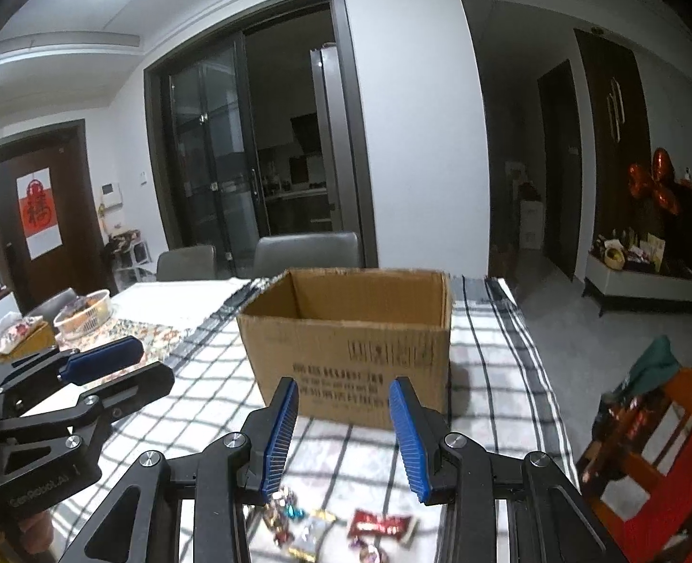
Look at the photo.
Report the point-to-point distance between the red packet seen at <379, 525> and the point at <545, 213>. Measure in m. A rough figure will do.
3.6

Which is nearer to the camera, would you say: the red packet seen at <379, 525> or the point at <209, 306>?
red packet seen at <379, 525>

Tell me how far into the scene the point at <581, 382> sits, measured from the camera. Measure in m. A rough figure will do.
1.1

Please tell me the depth of the point at <474, 110> as seen from the camera. Measure in m. A rough figure will do.
1.1

Please give distance of the point at <545, 360> from the point at <219, 210>. Measure in m. A rough figure will do.
2.3

Of the point at <545, 360> and the point at <219, 210>, is the latter farther from the camera? Return a boolean.
true

How far does the camera sit from the point at <545, 213> in m? A rough figure will do.
2.8

